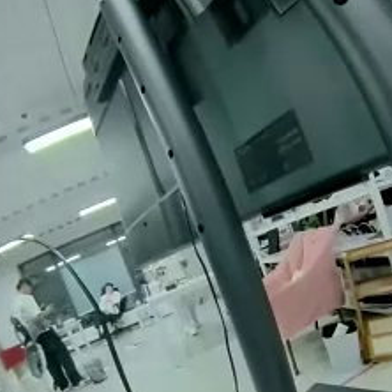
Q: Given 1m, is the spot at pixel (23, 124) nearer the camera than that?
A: No
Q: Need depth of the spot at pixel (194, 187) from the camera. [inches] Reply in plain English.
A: The spot at pixel (194, 187) lies at roughly 11.7in from the camera.
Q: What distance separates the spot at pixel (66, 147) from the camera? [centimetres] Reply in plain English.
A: The spot at pixel (66, 147) appears at a camera distance of 334.9cm.
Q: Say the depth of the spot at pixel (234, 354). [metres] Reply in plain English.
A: The spot at pixel (234, 354) appears at a camera distance of 2.193m.
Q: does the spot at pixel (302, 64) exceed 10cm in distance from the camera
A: Yes
